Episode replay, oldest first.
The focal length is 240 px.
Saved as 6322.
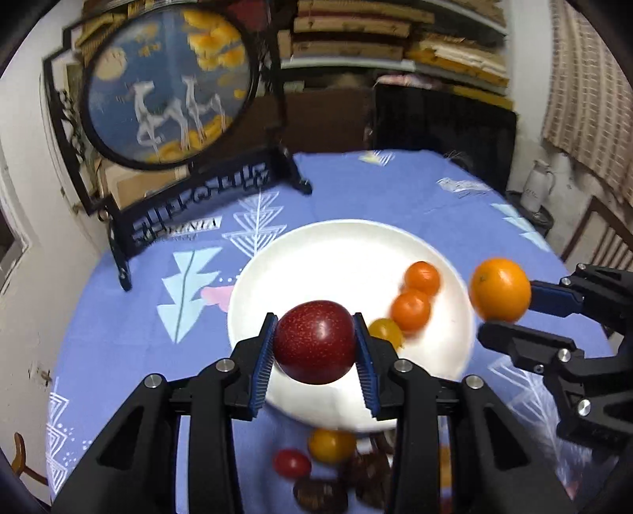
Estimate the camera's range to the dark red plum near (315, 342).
Approx. 9.0 cm
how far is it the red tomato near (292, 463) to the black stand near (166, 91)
Approx. 47.8 cm
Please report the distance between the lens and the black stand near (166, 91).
Approx. 25.5 cm
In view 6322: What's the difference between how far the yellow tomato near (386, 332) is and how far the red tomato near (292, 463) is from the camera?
Approx. 6.5 cm
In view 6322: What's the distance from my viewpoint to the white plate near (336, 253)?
Approx. 31.7 cm
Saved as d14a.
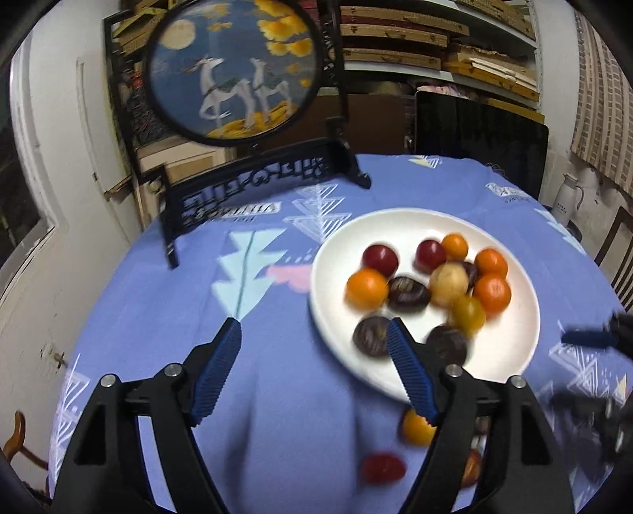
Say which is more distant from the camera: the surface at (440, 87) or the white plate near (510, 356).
The surface at (440, 87)
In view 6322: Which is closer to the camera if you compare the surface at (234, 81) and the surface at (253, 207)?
The surface at (234, 81)
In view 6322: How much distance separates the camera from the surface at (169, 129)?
Approx. 29.6 cm
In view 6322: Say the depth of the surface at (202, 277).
Approx. 31.2 cm
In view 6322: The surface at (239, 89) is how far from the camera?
Approx. 32.7 cm
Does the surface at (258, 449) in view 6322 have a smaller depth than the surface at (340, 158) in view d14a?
Yes
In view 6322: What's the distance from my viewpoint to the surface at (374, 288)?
Approx. 27.8 cm
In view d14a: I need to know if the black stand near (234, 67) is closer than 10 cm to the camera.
No
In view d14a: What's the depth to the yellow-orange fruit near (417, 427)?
Approx. 12.3 cm
